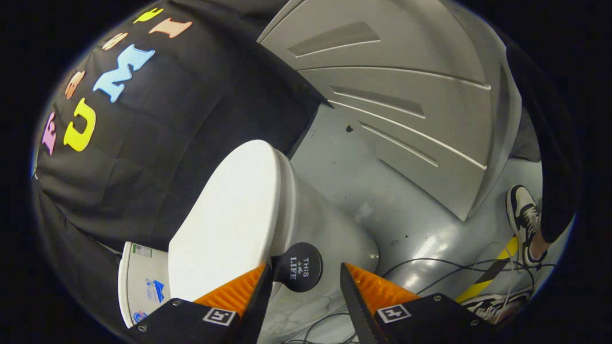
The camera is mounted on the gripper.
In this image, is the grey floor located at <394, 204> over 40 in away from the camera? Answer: No
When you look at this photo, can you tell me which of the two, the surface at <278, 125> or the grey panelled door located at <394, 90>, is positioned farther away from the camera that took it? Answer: The surface at <278, 125>
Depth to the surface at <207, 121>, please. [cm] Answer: 80.8 cm
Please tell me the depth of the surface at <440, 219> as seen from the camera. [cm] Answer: 38.7 cm
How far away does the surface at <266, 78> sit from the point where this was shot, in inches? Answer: 35.4 in
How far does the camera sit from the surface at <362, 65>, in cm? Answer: 17.5 cm
